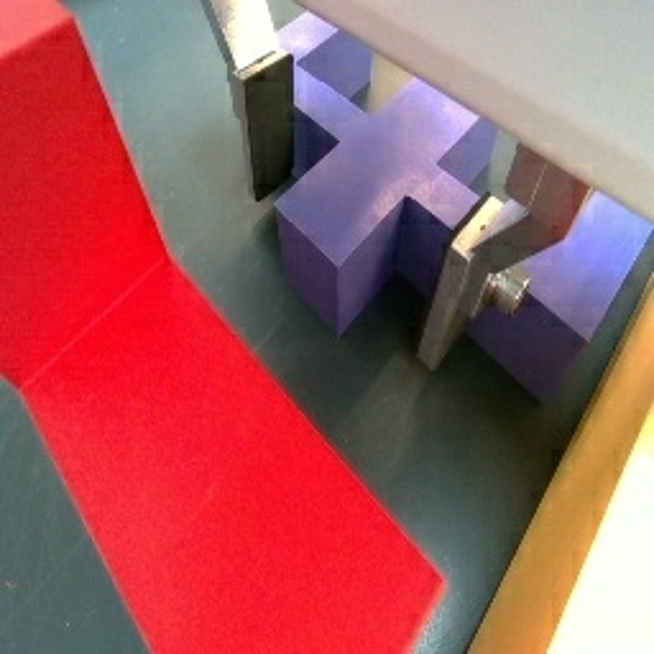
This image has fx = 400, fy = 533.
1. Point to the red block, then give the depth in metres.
[154, 384], 0.065 meters
